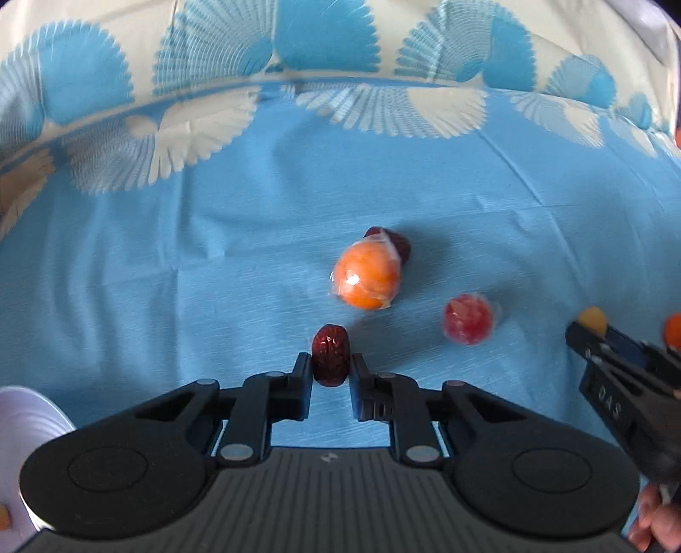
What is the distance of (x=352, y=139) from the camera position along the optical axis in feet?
0.921

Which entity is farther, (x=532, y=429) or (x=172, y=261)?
(x=172, y=261)

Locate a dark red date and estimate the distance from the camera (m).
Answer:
(331, 360), 0.142 m

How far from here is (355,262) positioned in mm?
172

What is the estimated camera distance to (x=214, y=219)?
0.745 ft

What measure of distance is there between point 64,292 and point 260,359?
0.596 ft

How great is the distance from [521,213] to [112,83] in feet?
1.501

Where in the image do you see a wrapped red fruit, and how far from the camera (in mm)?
(467, 319), 164 mm

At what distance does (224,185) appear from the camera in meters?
0.247

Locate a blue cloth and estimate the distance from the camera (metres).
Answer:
(213, 264), 0.206 metres

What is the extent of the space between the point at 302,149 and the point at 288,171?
3.3 cm

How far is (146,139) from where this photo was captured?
293mm

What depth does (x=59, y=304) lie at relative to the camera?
0.184 m

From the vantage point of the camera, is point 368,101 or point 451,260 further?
point 368,101

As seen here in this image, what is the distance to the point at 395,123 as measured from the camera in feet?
0.982

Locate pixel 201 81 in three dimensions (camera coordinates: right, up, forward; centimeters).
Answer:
(-15.1, 23.4, 28.8)

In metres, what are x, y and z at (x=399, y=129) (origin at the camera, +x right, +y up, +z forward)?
(0.069, 0.158, 0.293)

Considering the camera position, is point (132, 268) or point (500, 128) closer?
point (132, 268)

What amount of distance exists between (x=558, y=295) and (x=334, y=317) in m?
0.170

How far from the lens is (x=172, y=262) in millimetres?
207

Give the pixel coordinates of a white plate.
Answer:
[30,430]
